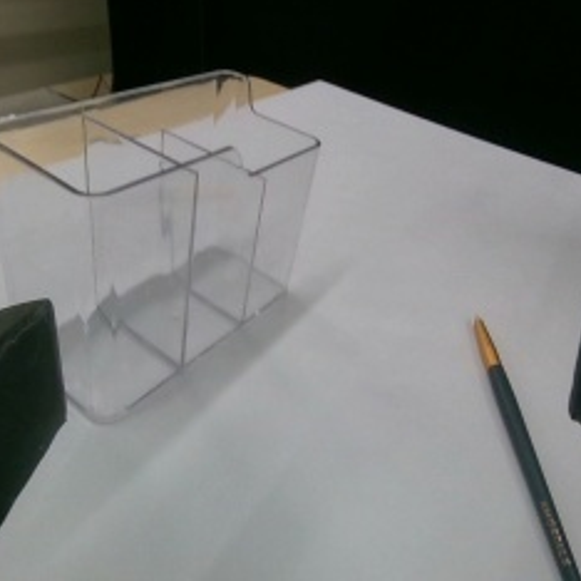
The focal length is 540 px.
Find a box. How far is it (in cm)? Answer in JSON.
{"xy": [147, 247], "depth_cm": 17.5}
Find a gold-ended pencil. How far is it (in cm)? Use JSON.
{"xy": [522, 438], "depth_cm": 22.4}
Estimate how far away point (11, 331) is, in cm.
7.4
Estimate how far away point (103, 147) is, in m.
0.21
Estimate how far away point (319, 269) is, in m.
0.31
